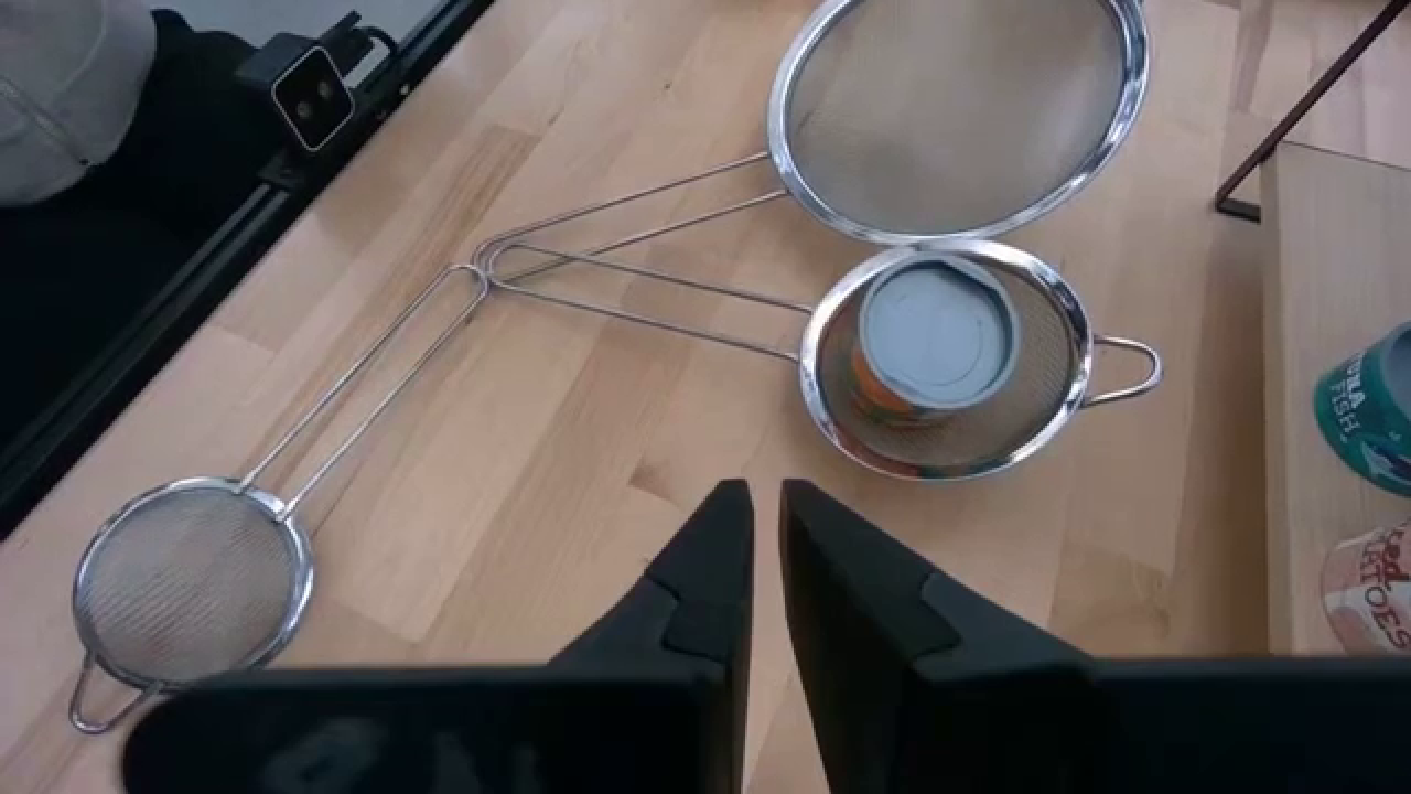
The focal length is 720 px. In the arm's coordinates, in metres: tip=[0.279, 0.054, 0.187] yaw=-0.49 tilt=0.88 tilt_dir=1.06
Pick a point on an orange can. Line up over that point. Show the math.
Orange can: at (933, 349)
Where the gripper would land: (718, 691)
Gap right in the picture ≈ 0.085 m
Gap up in the picture ≈ 0.118 m
Picture right, in the arm's axes = (cos(yaw), sin(yaw)) = (cos(-0.49), sin(-0.49)) = (0.882, -0.471)
Picture up, in the arm's axes = (-sin(yaw), cos(yaw)) = (0.471, 0.882)
Move = gap right · picture right + gap up · picture up = 0.085 · (0.882, -0.471) + 0.118 · (0.471, 0.882) = (0.131, 0.064) m
Target = tip + move = (0.279, 0.054) + (0.131, 0.064) = (0.410, 0.118) m
Length of the move = √(0.131² + 0.064²) = 0.146 m
Lined up before the move (within 0.02 m)? 0.146 ≥ 0.02, so no
